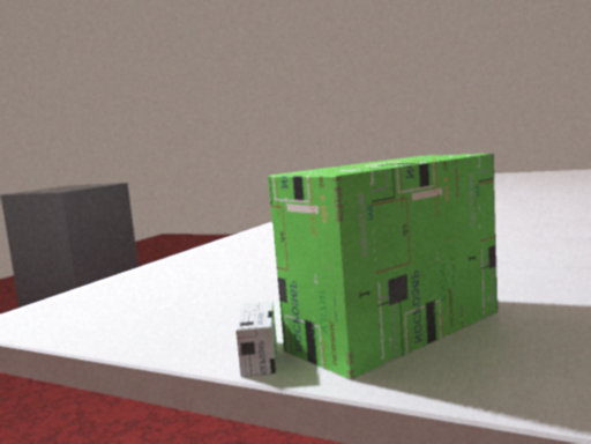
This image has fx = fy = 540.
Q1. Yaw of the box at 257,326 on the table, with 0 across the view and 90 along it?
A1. roughly 89°

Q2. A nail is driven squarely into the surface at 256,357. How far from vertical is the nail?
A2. roughly 90°

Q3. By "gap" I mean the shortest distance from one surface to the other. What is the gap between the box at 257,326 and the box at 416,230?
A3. roughly 0.5 cm

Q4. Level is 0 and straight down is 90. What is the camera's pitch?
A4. roughly 9°

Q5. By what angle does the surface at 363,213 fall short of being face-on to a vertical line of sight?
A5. roughly 90°

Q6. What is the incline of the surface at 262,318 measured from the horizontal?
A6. roughly 0°

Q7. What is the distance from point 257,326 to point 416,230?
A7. roughly 13.0 cm

